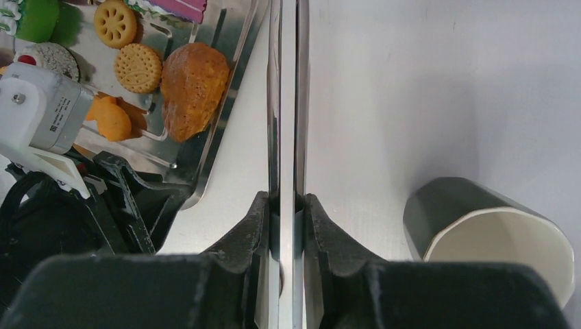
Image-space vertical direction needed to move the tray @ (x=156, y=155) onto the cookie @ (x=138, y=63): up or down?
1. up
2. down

1. up

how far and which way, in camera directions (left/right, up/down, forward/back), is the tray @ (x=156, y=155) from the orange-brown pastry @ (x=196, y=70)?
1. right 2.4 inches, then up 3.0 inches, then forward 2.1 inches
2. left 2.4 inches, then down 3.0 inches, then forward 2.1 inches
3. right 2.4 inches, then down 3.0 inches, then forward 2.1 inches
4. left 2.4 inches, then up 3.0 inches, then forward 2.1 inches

2. left 2.4 inches, then down 3.0 inches, then forward 2.1 inches

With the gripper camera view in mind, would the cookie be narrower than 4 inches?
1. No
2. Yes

2. Yes

